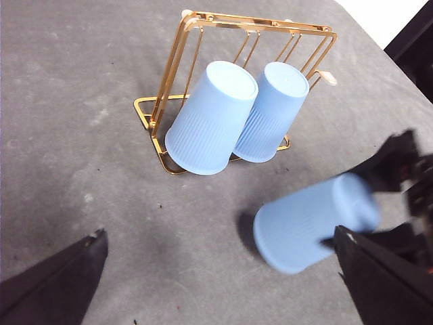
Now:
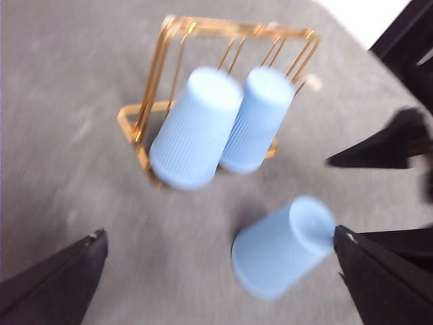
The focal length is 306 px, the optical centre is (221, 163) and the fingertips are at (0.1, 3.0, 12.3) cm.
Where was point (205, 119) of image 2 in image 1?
[222, 108]
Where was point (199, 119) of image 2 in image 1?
[216, 109]
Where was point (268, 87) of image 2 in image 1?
[283, 82]
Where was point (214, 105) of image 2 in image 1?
[231, 96]
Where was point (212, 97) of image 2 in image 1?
[229, 87]
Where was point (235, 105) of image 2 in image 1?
[251, 98]
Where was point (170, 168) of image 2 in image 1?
[185, 156]
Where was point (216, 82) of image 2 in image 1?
[233, 74]
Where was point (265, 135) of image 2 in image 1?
[279, 128]
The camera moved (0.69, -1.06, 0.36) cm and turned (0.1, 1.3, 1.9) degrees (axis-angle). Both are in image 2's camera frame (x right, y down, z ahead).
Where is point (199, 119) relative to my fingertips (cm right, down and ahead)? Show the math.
Match in image 1: (216, 109)
Lens distortion: small
Corrected for the turn = (216, 109) rotated by (-0.1, -1.3, -1.9) degrees = (207, 110)
Shift in y = 110 - 119 = -9 px, too small to triangulate
Estimated depth ≈ 29.3 cm
Right of the camera = (x - centre x) × depth / focal length = (199 - 221) × 29.3 / 306 = -2.1 cm
Down from the camera = (y - centre y) × depth / focal length = (119 - 163) × 29.3 / 306 = -4.2 cm
From the fingertips = (right, down, depth) - fingertips = (-2.1, -4.2, 29.3) - (0.1, 3.0, 12.3) = (-2.2, -7.2, 17.0) cm
Would closing now pinch that exact spot? no
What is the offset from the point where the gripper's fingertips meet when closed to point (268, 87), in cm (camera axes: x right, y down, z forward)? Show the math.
Match in image 1: (283, 82)
Lens distortion: small
Corrected for the turn = (283, 82) rotated by (-0.1, -1.3, -1.9) degrees = (273, 81)
Shift in y = 81 - 87 = -6 px, too small to triangulate
Estimated depth ≈ 33.8 cm
Right of the camera = (x - centre x) × depth / focal length = (268 - 221) × 33.8 / 306 = 5.2 cm
Down from the camera = (y - centre y) × depth / focal length = (87 - 163) × 33.8 / 306 = -8.4 cm
From the fingertips = (right, down, depth) - fingertips = (5.2, -8.4, 33.8) - (0.1, 3.0, 12.3) = (5.1, -11.4, 21.5) cm
Would closing now pinch that exact spot? no
